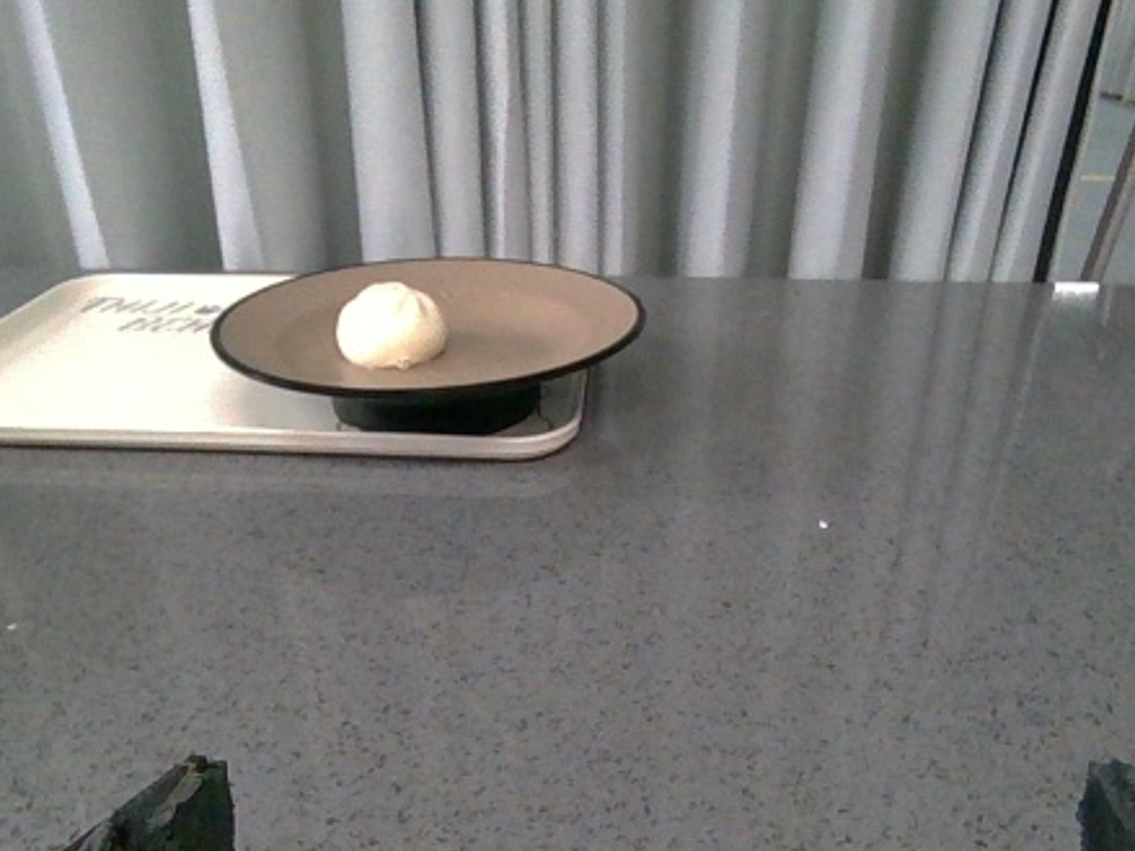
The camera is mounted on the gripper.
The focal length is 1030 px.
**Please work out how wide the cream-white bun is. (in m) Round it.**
Around 0.06 metres across.

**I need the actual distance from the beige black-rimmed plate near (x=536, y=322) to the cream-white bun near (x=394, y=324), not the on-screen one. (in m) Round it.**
About 0.10 metres.

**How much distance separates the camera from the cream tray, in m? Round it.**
Approximately 0.60 metres.

